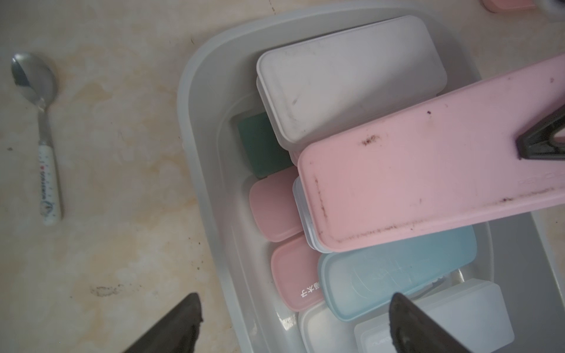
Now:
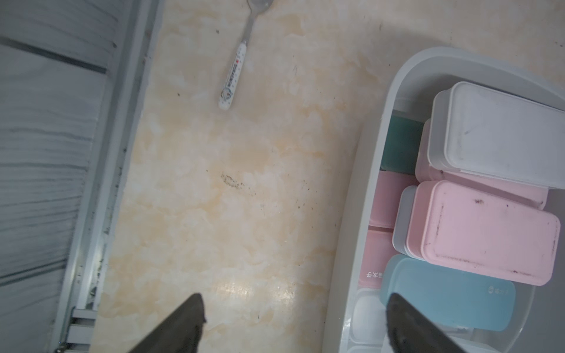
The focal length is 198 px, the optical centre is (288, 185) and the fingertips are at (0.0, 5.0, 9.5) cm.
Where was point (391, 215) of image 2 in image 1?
[294, 217]
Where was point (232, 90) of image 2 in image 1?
[51, 200]
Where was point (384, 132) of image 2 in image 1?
[198, 158]
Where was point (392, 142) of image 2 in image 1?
[260, 144]
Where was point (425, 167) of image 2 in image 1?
[292, 152]
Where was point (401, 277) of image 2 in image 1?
[336, 277]
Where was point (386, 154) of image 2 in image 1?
[257, 160]
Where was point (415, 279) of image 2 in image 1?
[360, 267]
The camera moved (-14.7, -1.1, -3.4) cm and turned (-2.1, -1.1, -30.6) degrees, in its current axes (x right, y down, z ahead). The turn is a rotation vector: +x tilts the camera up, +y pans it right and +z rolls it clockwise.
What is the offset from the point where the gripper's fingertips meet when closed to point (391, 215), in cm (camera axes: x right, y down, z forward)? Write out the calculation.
In image 1: (294, 217)
Lens distortion: small
Without the rotation = (294, 217) rotated by (2.1, 1.1, 30.6) degrees = (282, 210)
Shift in x = 282 - 391 = -109 px
Pixels from centre = 282 - 288 = -6 px
Depth = (focal length · move right - pixels from centre · move ahead) / shift = (198 · (-14.7) - (-6) · (-3.4)) / (-109) = (-2910.6 - 20.4) / (-109) = -2931 / (-109) = 26.9 cm
Right of the camera ≈ 13.9 cm
Down from the camera ≈ 3.7 cm
From the fingertips = (right, down, depth) - fingertips = (13.9, 3.7, 26.9) - (0.0, 5.0, 9.5) = (13.9, -1.3, 17.4) cm
If I closed now, would that point be between the fingertips? no
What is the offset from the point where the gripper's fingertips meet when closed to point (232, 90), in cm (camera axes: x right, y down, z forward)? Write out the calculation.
In image 1: (51, 200)
Lens distortion: small
Without the rotation = (51, 200) rotated by (2.1, 1.1, 30.6) degrees = (85, 73)
Shift in x = 85 - 232 = -147 px
Pixels from centre = 85 - 288 = -203 px
Depth = (focal length · move right - pixels from centre · move ahead) / shift = (198 · (-14.7) - (-203) · (-3.4)) / (-147) = (-2910.6 - 690.2) / (-147) = -3600.8 / (-147) = 24.5 cm
Right of the camera ≈ -7.0 cm
Down from the camera ≈ -11.1 cm
From the fingertips = (right, down, depth) - fingertips = (-7.0, -11.1, 24.5) - (0.0, 5.0, 9.5) = (-7.0, -16.1, 15.0) cm
If I closed now, would that point be between the fingertips? no
